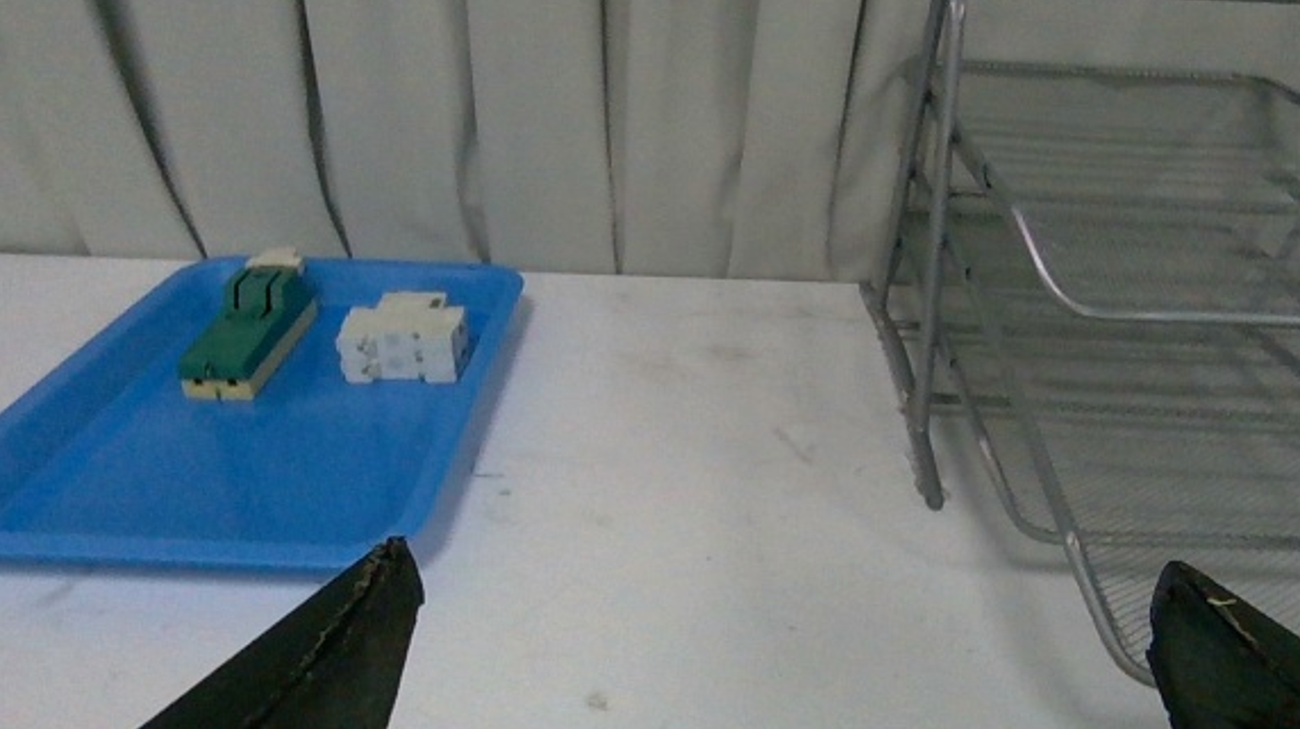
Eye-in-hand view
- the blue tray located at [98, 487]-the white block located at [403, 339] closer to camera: blue tray
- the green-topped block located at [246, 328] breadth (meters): 0.056
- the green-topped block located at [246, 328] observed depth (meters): 0.614
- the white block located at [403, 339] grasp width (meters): 0.084
